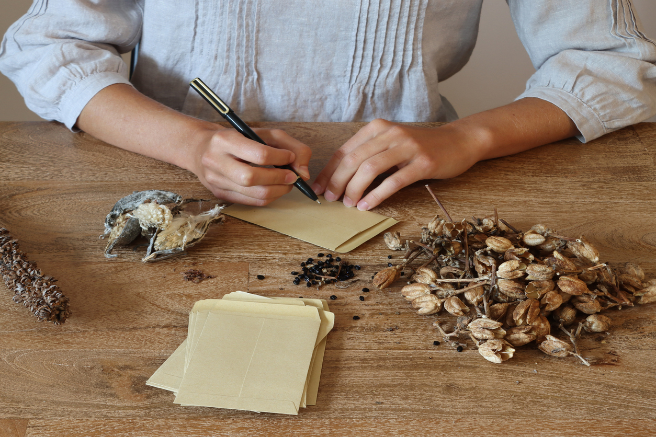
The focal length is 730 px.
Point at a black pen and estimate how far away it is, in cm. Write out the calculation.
Position in the image: (245, 129)
Endpoints: (193, 80), (320, 203)
Size in the image = √((320 - 193)² + (203 - 80)²) = 177 px
True size ≈ 14.0 cm
Distance from the camera = focal length × true size / size in the image = 730 × 14.0 / 177 = 57.7 cm
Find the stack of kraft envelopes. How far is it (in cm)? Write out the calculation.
Position in the image: (249, 354)
Endpoints: (147, 380), (332, 328)
Size in the image = √((332 - 147)² + (380 - 328)²) = 192 px
True size ≈ 11.5 cm
Distance from the camera = focal length × true size / size in the image = 730 × 11.5 / 192 = 43.7 cm
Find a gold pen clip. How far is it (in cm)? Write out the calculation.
Position in the image: (209, 95)
Endpoints: (191, 80), (228, 112)
Size in the image = √((228 - 191)² + (112 - 80)²) = 49 px
True size ≈ 3.8 cm
Distance from the camera = focal length × true size / size in the image = 730 × 3.8 / 49 = 56.6 cm
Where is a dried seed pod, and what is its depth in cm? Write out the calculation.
Position in the image: (496, 351)
Endpoints: (478, 349), (514, 352)
Size in the image = √((514 - 478)² + (352 - 349)²) = 36 px
True size ≈ 2.2 cm
Distance from the camera = focal length × true size / size in the image = 730 × 2.2 / 36 = 44.6 cm
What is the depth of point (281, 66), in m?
0.711
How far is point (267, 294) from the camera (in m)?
0.482
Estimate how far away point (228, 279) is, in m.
0.493
